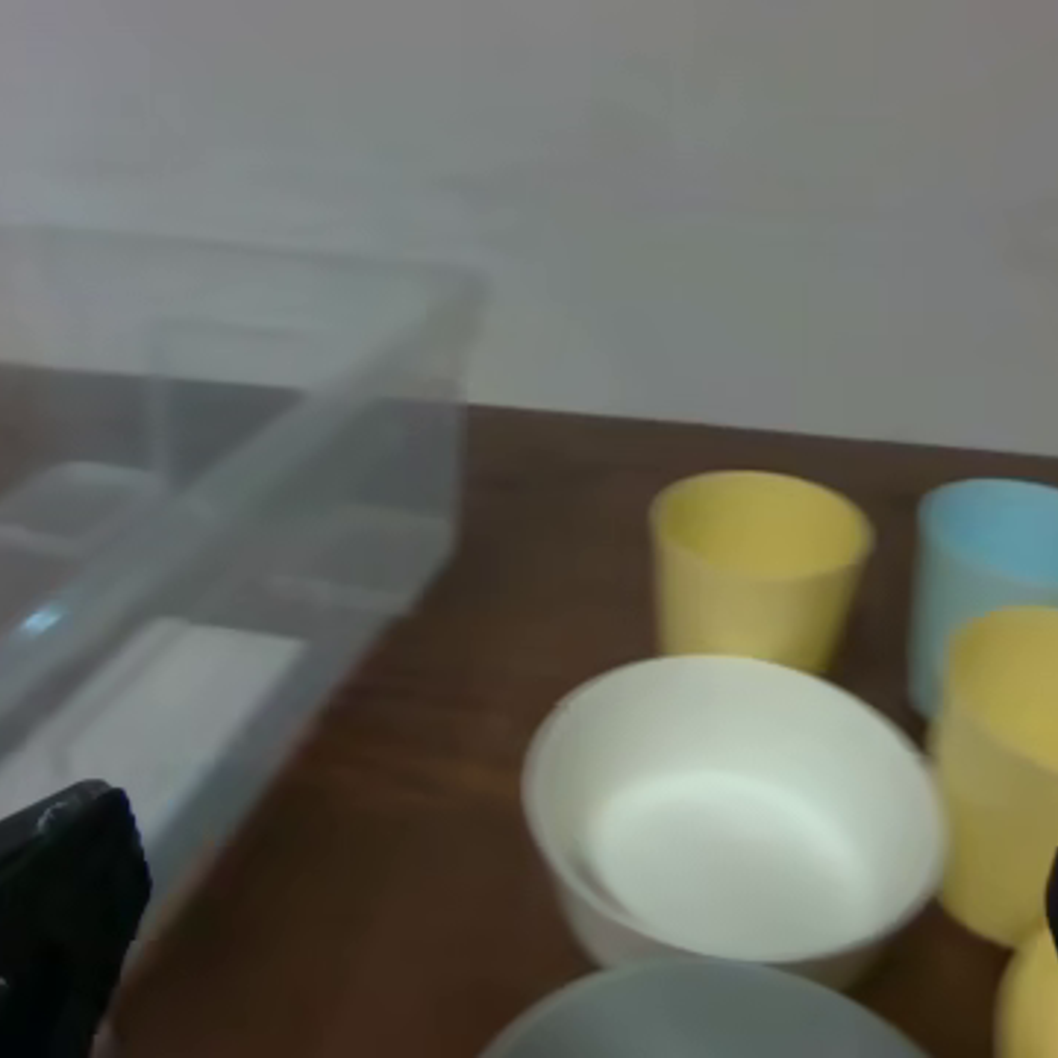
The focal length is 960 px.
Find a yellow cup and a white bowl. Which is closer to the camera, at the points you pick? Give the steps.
Yellow cup: pixel (762, 539), depth ≈ 37.9 cm
White bowl: pixel (730, 792), depth ≈ 33.3 cm
Depths: 33.3 < 37.9
Closer to the camera: white bowl
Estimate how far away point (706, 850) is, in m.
0.313
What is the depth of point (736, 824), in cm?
32.3
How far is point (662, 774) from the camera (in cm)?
33.2
